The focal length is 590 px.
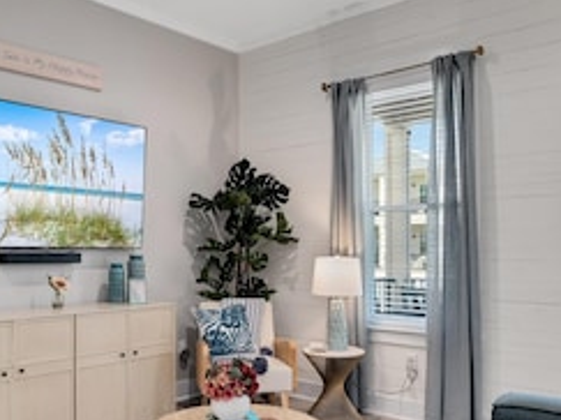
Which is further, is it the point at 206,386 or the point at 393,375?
the point at 393,375

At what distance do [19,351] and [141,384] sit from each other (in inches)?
35.4

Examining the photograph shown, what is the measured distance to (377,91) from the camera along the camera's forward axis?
14.5ft

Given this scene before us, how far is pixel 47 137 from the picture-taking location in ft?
11.9

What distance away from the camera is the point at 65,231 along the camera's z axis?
3691mm

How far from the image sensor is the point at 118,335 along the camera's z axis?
3.61 meters

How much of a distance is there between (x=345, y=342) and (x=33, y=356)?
2018mm

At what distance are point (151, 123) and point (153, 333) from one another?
5.14ft

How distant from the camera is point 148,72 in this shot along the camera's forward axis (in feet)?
14.4

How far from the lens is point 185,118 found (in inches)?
184

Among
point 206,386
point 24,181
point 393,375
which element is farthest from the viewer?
point 393,375

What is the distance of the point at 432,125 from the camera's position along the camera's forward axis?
4.08 m

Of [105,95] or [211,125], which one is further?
[211,125]

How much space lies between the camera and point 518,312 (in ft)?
11.9

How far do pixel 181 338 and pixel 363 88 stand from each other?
228 centimetres

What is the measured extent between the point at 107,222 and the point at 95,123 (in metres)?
0.66

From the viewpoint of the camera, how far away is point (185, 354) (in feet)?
14.5

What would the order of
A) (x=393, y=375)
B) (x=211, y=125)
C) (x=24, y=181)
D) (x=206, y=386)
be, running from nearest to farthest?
(x=206, y=386), (x=24, y=181), (x=393, y=375), (x=211, y=125)

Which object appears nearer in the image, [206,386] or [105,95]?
[206,386]

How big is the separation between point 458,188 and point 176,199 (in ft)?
6.68

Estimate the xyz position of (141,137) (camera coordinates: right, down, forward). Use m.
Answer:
(-1.01, -0.51, 4.21)

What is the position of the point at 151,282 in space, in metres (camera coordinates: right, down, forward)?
(-0.98, 0.55, 4.29)

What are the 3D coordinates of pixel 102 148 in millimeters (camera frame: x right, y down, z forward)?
(-1219, -402, 3944)
